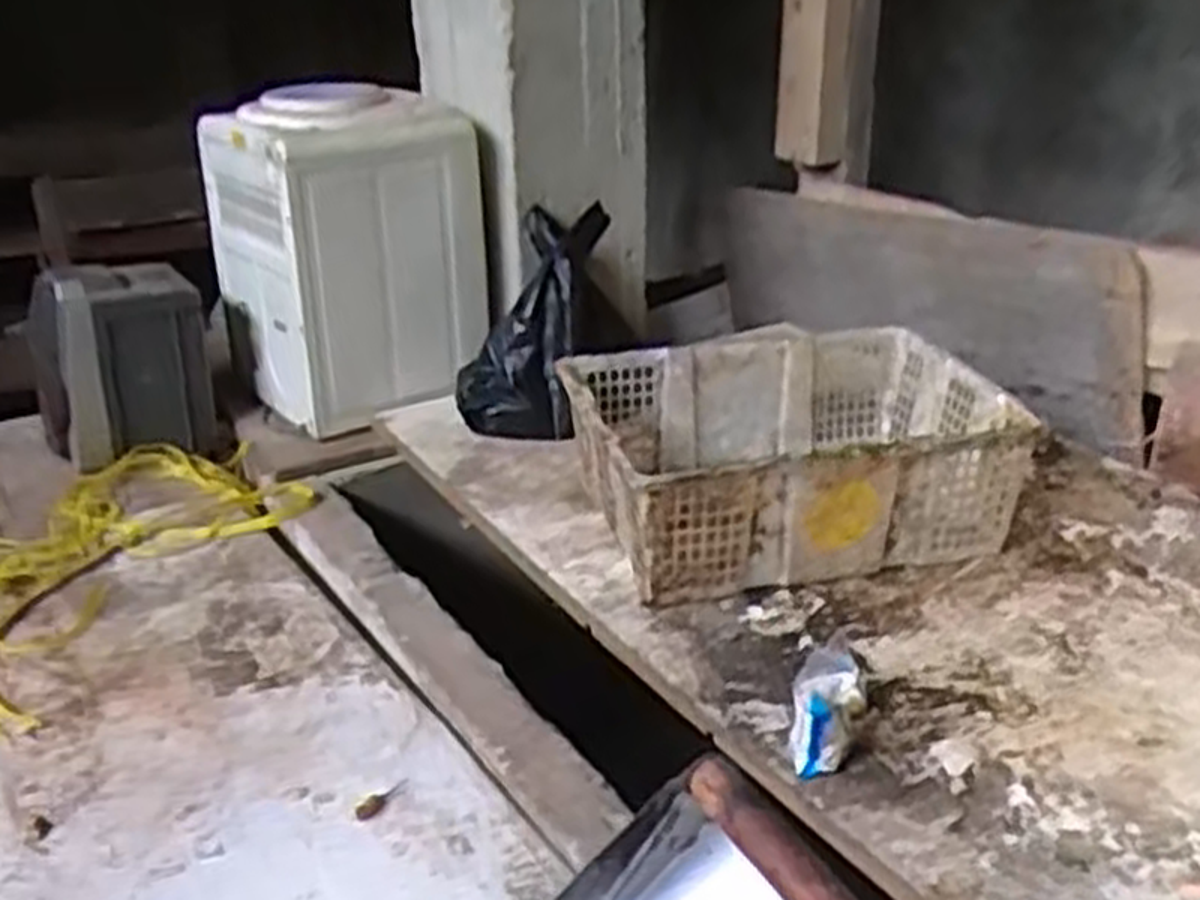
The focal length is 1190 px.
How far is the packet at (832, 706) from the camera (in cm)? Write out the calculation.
Endpoints: (837, 632), (827, 774)
Actual size ~ 12.4 cm
Apparent size = sqrt((837 - 827)**2 + (774 - 632)**2) = 142 px
Depth = focal length * actual size / apparent size = 1190 * 12.4 / 142 = 103.9 cm
